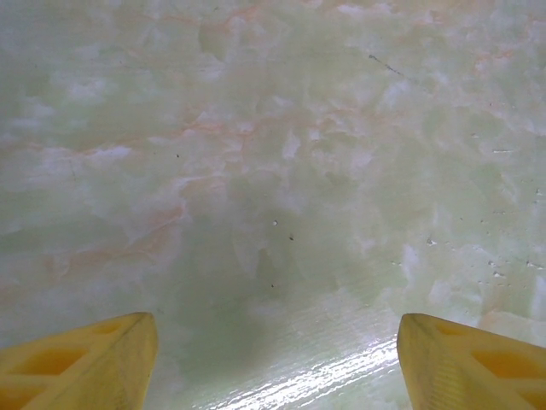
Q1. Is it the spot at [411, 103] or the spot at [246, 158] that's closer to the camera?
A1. spot at [246, 158]

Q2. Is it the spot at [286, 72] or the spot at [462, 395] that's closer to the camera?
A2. spot at [462, 395]

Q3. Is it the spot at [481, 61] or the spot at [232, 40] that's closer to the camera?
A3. spot at [232, 40]

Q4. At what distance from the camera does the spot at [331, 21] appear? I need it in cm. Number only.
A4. 18.6

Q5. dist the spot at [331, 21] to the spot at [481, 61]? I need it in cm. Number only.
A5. 10.3

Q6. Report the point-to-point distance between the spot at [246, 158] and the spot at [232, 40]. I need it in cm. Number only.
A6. 6.2

